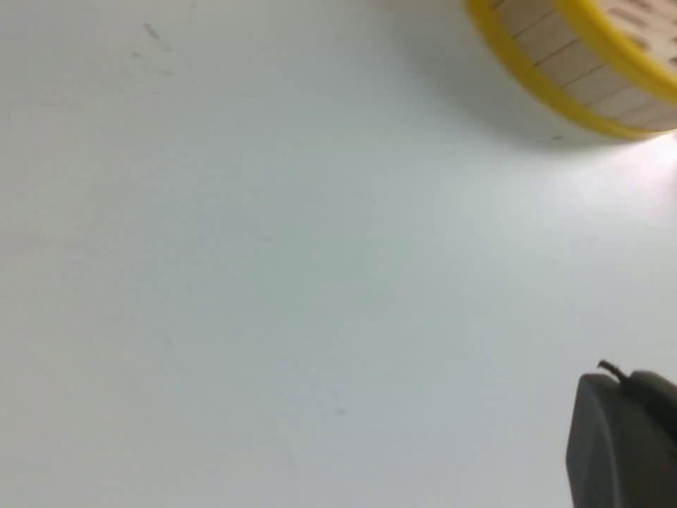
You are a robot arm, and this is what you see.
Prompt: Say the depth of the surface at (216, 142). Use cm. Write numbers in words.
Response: twenty-eight centimetres

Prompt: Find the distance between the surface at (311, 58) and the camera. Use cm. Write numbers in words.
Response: thirty-one centimetres

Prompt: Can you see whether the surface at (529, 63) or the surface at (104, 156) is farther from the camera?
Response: the surface at (529, 63)

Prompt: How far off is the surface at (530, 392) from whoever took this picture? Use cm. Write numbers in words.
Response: thirty-two centimetres

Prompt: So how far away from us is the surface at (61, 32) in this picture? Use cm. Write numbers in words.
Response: twenty-seven centimetres

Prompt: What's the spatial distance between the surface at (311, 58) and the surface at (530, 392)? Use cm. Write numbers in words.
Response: twenty centimetres

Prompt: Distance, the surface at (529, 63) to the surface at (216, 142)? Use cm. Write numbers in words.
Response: seventeen centimetres

